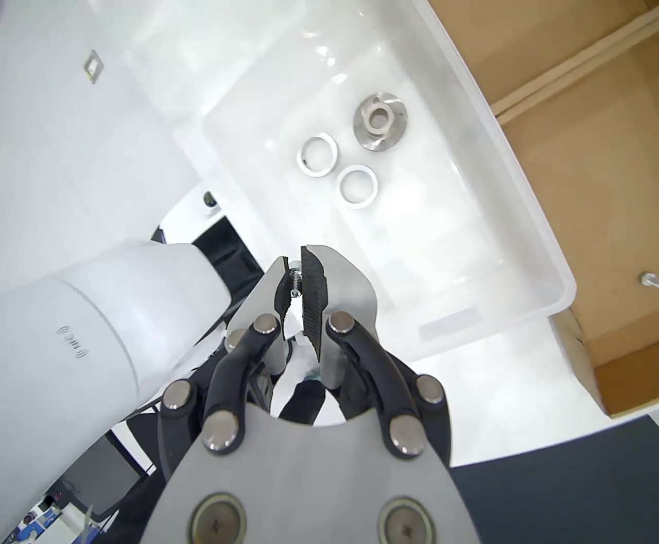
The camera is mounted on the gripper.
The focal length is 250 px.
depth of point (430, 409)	2.6 in
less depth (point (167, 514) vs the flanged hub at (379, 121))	Point (167, 514)
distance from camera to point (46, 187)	58.1 in
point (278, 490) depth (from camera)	1.9 in
